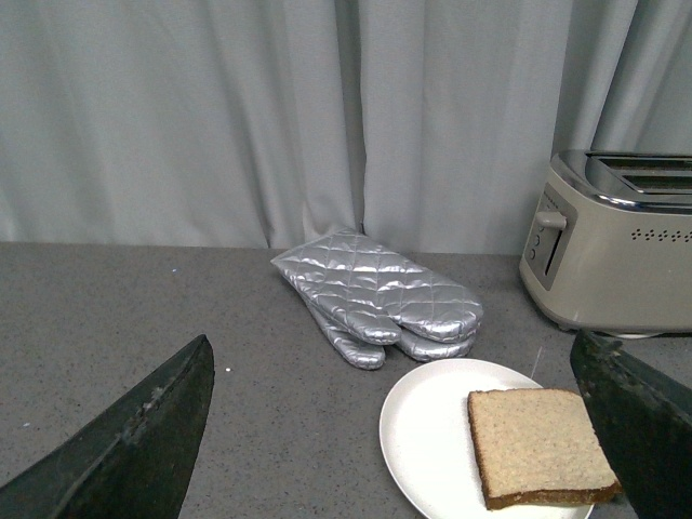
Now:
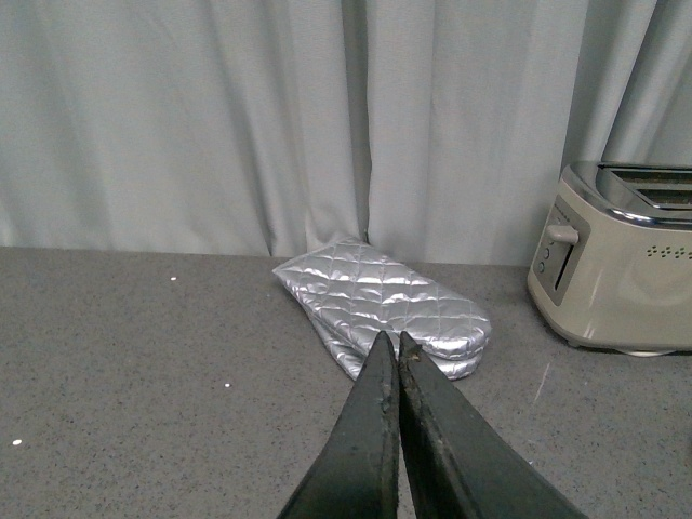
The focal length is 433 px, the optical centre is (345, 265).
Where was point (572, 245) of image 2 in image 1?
[561, 231]
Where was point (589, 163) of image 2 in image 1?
[578, 152]
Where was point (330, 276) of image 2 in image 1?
[327, 265]
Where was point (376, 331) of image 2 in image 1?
[372, 316]
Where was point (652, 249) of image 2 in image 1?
[636, 232]
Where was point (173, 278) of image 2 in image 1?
[174, 270]
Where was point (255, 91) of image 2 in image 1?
[252, 86]
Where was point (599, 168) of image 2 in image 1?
[587, 156]
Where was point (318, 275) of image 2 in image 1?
[315, 264]
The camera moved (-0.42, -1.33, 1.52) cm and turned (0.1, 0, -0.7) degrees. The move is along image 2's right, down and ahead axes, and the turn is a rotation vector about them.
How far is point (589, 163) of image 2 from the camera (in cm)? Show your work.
In image 1: (578, 152)
Lens distortion: small
Without the rotation = (578, 152) rotated by (-0.1, 0, 0.7) degrees = (579, 156)
Shift in x = 579 - 589 = -10 px
Pixels from centre = 579 - 345 = 234 px
Depth = (focal length * move right - pixels from centre * move ahead) / shift = (433 * (-0.42) - 234 * 1.52) / (-10) = (-181.86 - 355.68) / (-10) = -537.54 / (-10) = 53.8 cm
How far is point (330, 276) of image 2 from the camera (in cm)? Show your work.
In image 1: (327, 265)
Lens distortion: small
Without the rotation = (327, 265) rotated by (-0.1, 0, 0.7) degrees = (327, 266)
Shift in y = 266 - 276 = -10 px
Pixels from centre = 266 - 265 = 1 px
Depth = (focal length * move down - pixels from centre * move ahead) / shift = (433 * (-1.33) - 1 * 1.52) / (-10) = (-575.89 - 1.52) / (-10) = -577.41 / (-10) = 57.7 cm
